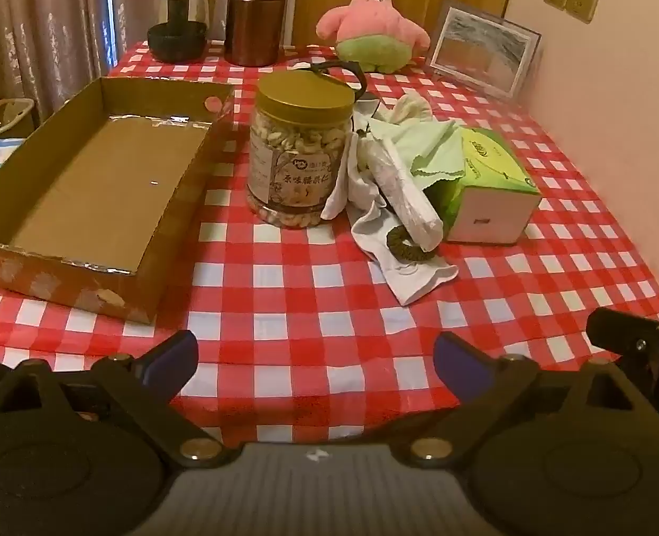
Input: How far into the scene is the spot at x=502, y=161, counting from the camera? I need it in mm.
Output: Around 387 millimetres.
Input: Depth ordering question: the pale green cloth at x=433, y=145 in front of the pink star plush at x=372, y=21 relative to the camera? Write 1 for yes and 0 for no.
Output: 1
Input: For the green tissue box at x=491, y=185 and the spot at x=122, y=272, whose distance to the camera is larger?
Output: The green tissue box at x=491, y=185.
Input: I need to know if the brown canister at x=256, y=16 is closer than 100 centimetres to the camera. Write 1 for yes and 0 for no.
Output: 1
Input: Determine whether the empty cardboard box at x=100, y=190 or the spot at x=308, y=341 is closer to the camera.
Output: The spot at x=308, y=341.
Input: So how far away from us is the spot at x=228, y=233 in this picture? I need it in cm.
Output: Around 38.3 centimetres.
